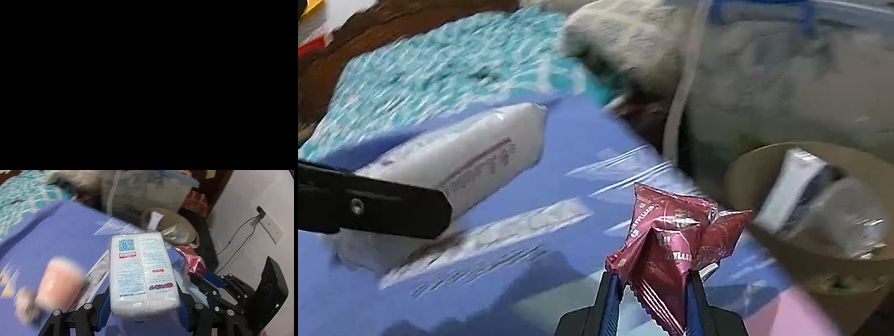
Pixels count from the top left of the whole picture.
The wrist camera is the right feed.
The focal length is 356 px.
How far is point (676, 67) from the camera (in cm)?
63.9
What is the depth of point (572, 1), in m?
1.785
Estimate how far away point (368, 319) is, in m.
0.181
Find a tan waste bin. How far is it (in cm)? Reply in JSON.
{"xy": [828, 258], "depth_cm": 24.6}
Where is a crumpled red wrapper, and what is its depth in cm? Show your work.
Position in the image: (674, 240)
Edge pixels: (641, 305), (695, 196)
Size in the image = sqrt((695 - 641)**2 + (305 - 196)**2) = 122 px
True size ~ 5.1 cm
Depth = focal length * true size / size in the image = 356 * 5.1 / 122 = 14.9 cm
